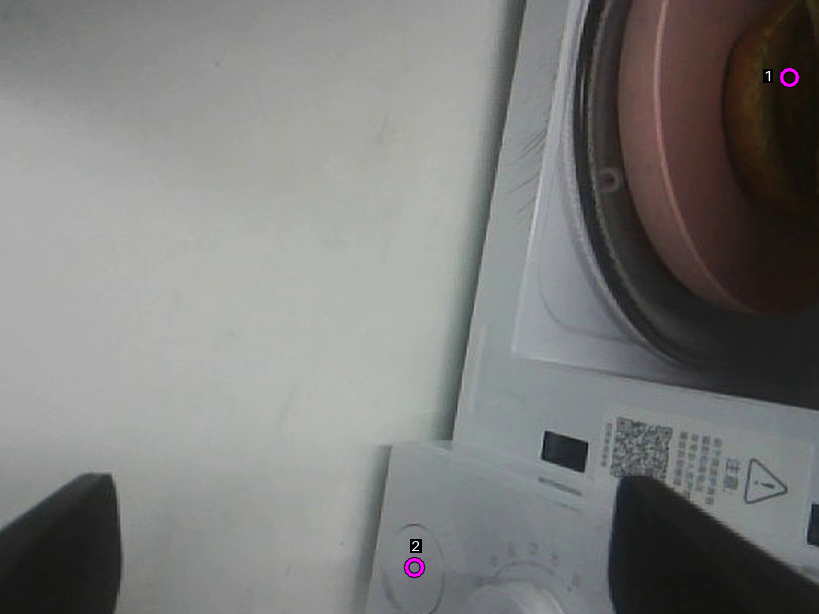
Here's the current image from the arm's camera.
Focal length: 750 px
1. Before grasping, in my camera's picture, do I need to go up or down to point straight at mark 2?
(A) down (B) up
A
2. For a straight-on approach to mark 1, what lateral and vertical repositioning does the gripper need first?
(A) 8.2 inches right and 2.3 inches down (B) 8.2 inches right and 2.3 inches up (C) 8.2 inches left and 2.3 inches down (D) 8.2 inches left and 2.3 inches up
B
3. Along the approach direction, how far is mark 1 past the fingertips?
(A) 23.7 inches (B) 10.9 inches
B
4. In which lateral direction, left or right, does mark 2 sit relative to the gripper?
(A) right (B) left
A
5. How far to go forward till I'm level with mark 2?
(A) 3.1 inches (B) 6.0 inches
B
